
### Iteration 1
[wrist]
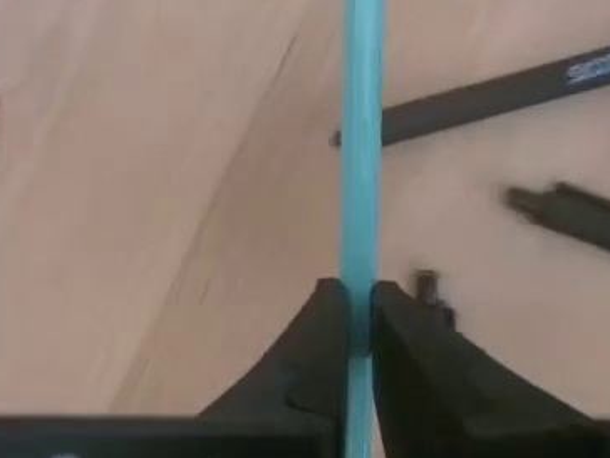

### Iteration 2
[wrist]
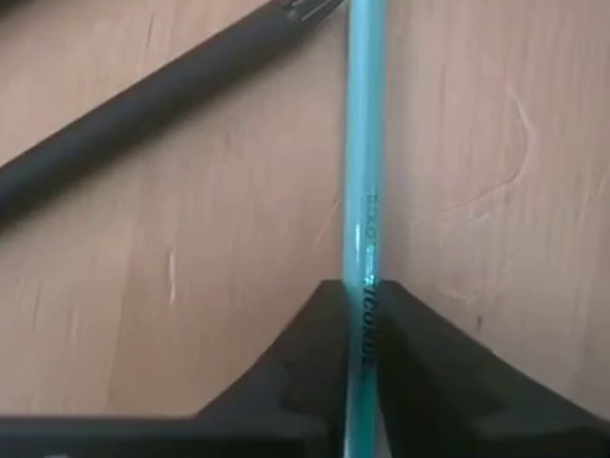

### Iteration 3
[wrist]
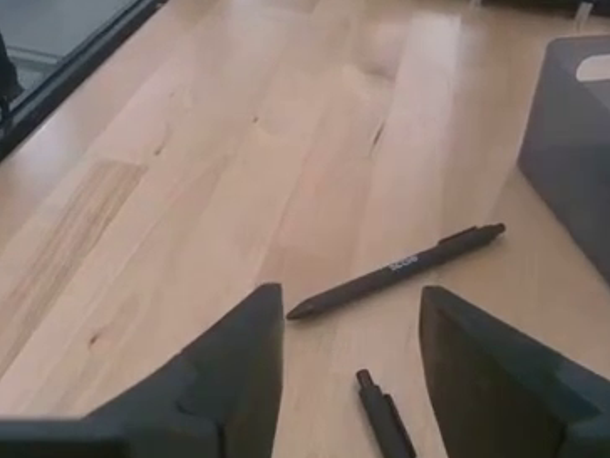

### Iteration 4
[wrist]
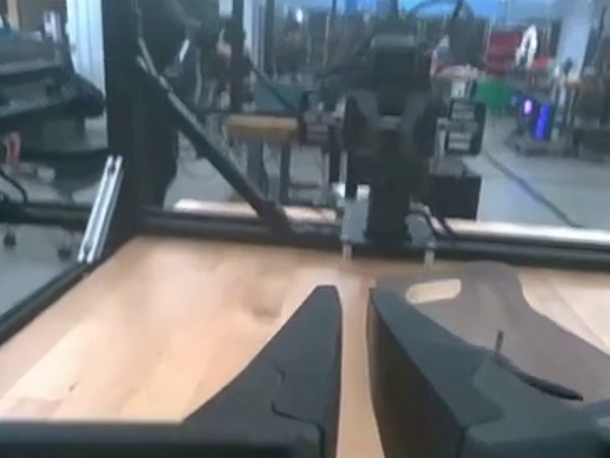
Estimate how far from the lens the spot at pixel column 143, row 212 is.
around 75.9cm

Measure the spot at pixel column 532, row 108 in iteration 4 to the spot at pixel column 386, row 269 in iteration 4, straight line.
around 457.0cm

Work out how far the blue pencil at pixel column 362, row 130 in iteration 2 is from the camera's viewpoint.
around 10.3cm

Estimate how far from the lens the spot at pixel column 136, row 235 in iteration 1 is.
around 15.3cm

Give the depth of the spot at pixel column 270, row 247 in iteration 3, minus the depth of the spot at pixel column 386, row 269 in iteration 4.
-37.4cm

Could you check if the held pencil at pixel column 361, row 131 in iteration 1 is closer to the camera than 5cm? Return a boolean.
false

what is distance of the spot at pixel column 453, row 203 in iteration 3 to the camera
around 34.4cm

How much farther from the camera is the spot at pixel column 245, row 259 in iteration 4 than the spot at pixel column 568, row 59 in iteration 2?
59.0cm

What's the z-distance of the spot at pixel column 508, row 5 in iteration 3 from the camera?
around 56.7cm

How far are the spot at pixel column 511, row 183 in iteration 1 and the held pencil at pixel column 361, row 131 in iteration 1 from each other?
around 7.6cm

